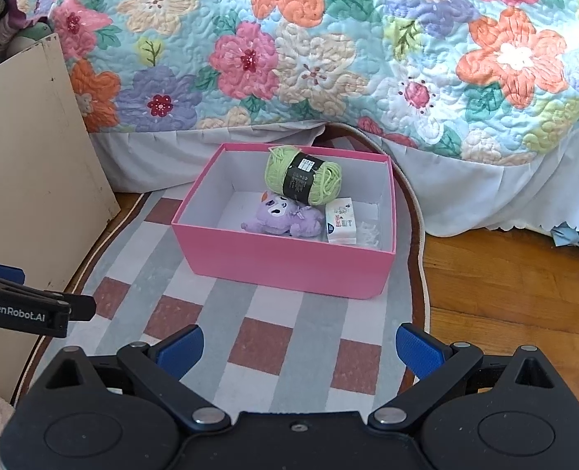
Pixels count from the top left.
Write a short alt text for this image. A robot gripper faces an open pink box of small items on a rug beside a bed.
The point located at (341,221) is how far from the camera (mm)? 428
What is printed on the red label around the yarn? The yarn's label is black, not red.
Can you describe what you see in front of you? An open box holding a skein of yarn, a purple plush toy and a small white packet sits on a checkered rug beside a bed with a floral quilt, with your gripper in the foreground.
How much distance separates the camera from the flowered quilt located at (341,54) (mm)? 361
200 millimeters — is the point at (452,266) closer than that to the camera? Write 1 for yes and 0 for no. 0
